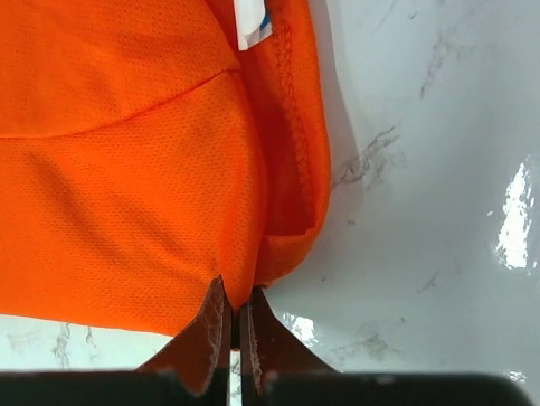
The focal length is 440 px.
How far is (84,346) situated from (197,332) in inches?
4.90

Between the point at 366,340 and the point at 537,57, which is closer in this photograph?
the point at 537,57

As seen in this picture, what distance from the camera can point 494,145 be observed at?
0.114 meters

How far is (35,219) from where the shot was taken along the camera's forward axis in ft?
0.569

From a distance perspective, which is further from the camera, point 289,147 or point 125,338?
point 125,338

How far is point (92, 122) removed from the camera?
0.151 metres

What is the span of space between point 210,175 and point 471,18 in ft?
0.265

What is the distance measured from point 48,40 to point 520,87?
5.82 inches

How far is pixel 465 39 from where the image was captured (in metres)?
0.112

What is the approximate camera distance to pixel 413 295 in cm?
13.0

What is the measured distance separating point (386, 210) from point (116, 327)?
4.48 inches

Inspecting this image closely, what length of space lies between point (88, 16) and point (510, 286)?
152 millimetres

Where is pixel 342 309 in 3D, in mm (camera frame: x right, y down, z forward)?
(23, 34, 140)

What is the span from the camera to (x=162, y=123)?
0.141m

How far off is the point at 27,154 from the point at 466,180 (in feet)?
0.515

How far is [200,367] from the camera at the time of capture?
0.251ft

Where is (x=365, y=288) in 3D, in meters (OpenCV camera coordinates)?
(0.029, 0.026, 0.135)

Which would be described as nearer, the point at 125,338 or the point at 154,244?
the point at 154,244

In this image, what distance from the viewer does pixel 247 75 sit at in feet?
0.430

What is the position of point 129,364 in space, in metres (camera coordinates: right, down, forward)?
(-0.062, 0.071, 0.184)

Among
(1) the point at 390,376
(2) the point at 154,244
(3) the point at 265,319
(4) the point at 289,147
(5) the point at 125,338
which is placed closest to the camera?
(1) the point at 390,376

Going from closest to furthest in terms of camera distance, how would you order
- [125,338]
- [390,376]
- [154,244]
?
[390,376] → [154,244] → [125,338]

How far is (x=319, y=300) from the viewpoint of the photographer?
14.2 centimetres
